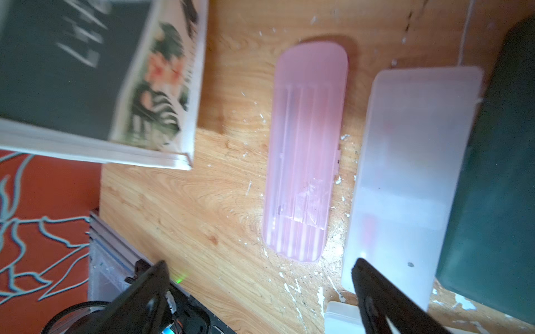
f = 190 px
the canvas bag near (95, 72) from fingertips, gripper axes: 135 mm to the left; 82 mm up; 100 mm forward
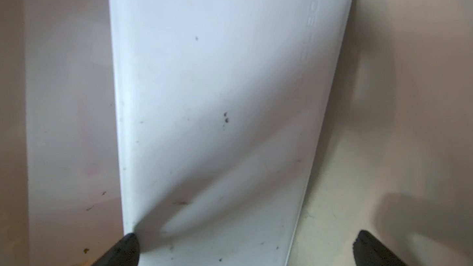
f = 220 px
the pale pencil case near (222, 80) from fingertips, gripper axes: 10 mm to the left; 63 mm up; 17 mm forward
